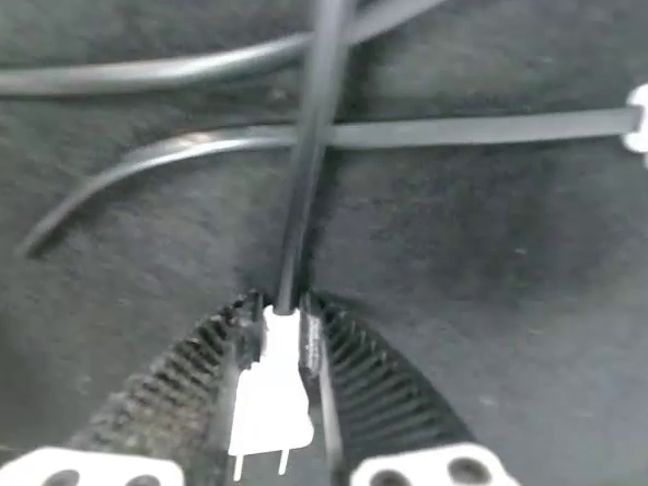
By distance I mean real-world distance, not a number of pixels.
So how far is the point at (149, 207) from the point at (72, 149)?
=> 0.7 in.
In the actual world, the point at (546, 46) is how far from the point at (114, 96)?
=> 3.1 in.
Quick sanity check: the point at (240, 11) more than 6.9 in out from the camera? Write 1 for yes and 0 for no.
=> 0
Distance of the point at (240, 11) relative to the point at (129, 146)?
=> 1.4 in.
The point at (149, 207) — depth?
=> 4.2 in.
